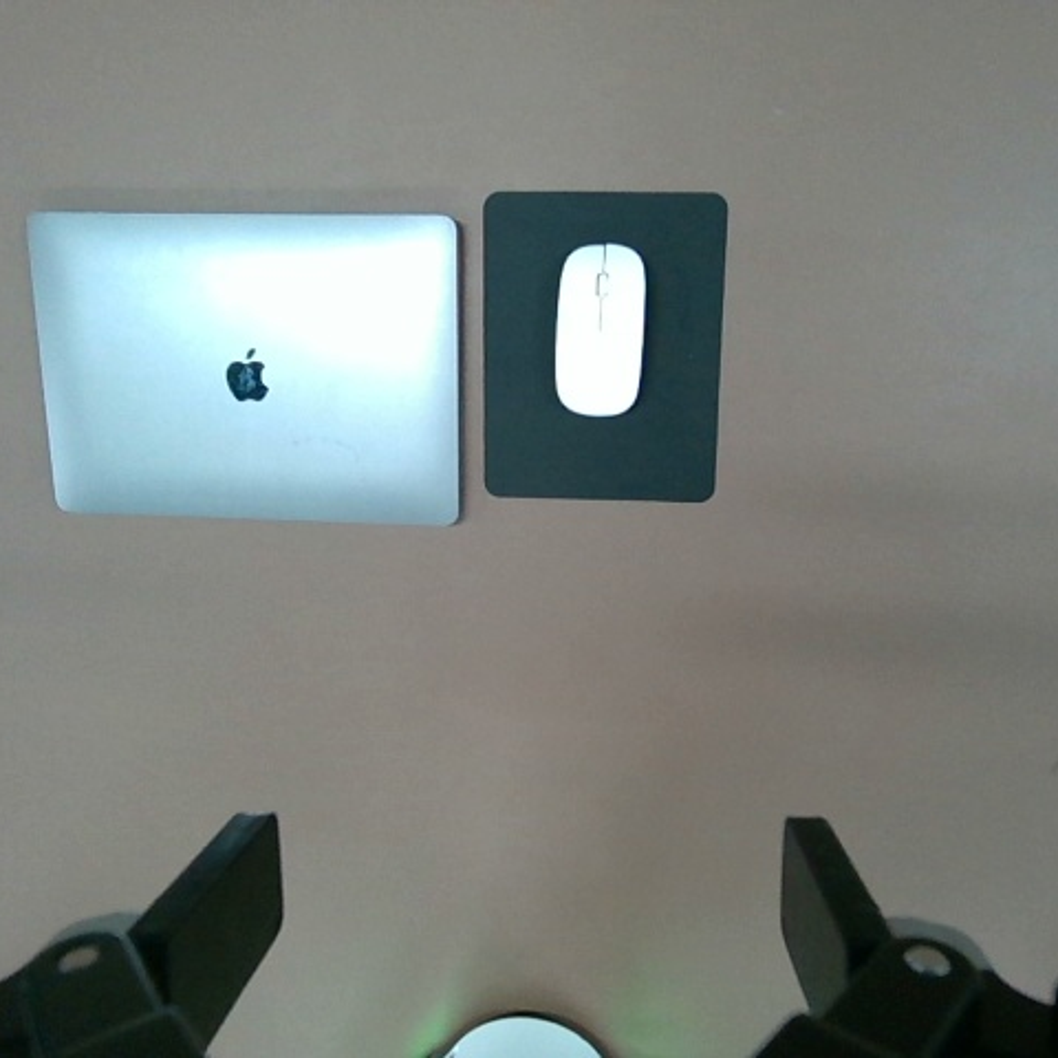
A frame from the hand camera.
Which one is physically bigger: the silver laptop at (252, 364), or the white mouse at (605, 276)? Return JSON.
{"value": "silver laptop"}
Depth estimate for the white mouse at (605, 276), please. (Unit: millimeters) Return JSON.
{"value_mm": 565}
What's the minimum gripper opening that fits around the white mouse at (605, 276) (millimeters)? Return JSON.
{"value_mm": 58}
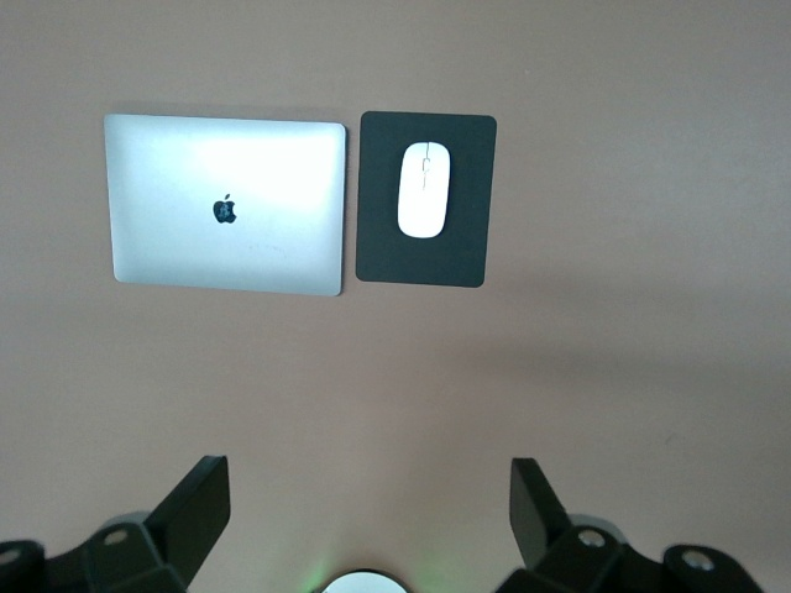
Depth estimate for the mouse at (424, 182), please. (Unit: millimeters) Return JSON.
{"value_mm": 573}
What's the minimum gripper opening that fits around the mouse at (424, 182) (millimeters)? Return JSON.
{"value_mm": 58}
